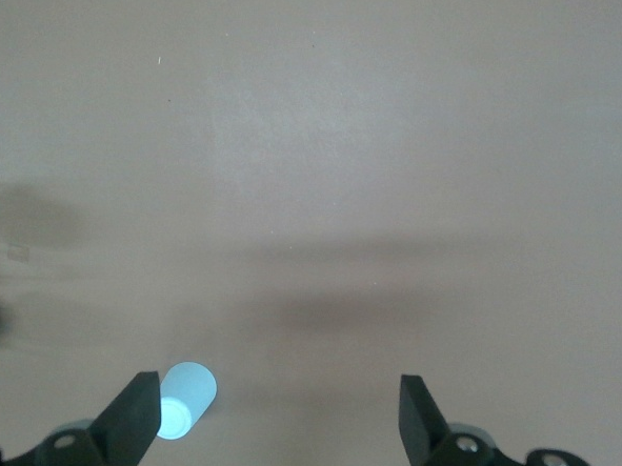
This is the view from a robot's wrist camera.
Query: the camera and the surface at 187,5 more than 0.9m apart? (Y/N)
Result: N
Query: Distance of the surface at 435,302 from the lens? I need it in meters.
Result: 0.553m
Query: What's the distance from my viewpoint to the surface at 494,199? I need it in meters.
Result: 0.531m
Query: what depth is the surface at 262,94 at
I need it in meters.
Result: 0.521m
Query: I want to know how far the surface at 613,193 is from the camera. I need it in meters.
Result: 0.526m
